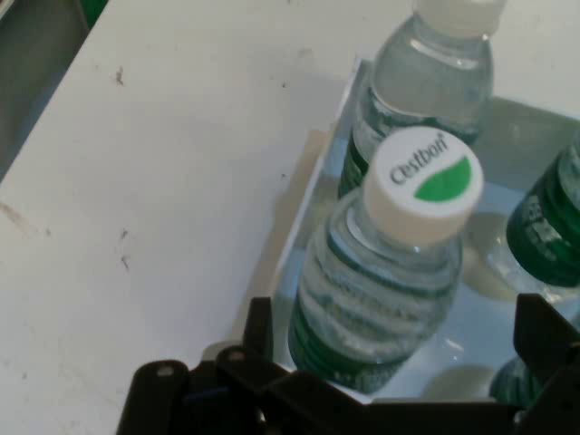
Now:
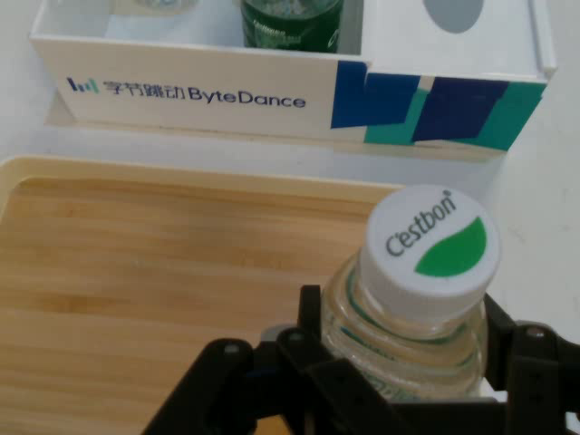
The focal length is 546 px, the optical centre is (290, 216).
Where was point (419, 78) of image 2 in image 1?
out of view
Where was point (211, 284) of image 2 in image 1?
out of view
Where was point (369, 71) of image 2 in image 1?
out of view
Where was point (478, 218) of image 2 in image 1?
moved
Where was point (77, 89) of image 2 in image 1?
hidden
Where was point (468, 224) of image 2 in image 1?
moved
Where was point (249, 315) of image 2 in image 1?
out of view
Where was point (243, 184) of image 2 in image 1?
out of view
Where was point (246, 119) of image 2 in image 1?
out of view
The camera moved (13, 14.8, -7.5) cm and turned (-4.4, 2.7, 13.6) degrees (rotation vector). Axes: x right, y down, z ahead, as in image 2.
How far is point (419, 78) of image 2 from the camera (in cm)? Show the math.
In image 1: out of view, so can't triangulate
Depth by eye ~ 31.0 cm
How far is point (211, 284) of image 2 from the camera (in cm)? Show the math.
In image 1: out of view, so can't triangulate
Depth by eye ~ 32.8 cm
